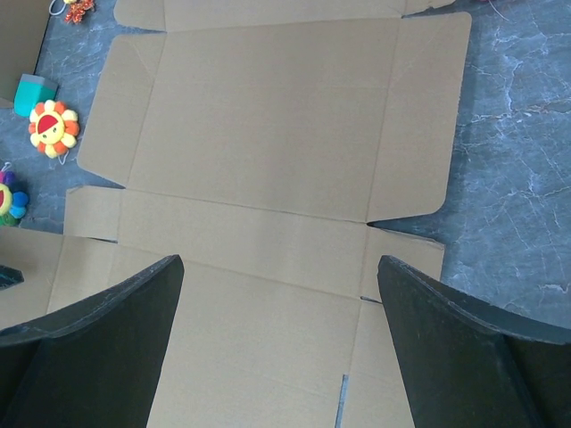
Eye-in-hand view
Suppose the plush toy at (14,201) gets nudged to the right in the picture; would it end up more centred?
=> Yes
If you swept your eyes up from the bottom edge of the picture, which of the sunflower toy at (54,127) or the plush toy at (14,201) would you come to first?
=> The plush toy
